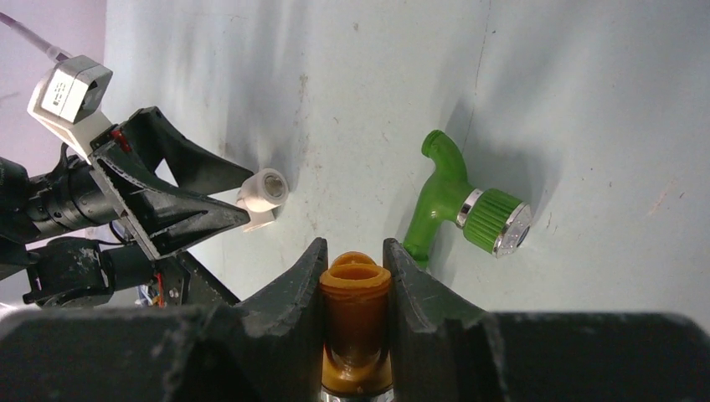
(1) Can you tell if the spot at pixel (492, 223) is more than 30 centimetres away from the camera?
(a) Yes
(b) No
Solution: b
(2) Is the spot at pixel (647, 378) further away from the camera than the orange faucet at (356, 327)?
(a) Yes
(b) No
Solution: b
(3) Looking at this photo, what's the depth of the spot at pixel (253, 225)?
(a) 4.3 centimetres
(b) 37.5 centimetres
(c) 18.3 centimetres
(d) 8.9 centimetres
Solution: b
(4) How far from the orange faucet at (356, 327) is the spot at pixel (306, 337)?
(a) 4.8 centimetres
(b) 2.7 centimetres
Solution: b
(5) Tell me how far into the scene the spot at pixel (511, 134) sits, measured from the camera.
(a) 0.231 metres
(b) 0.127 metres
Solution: a
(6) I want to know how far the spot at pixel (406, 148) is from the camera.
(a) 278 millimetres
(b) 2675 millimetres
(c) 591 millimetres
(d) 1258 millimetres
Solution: a
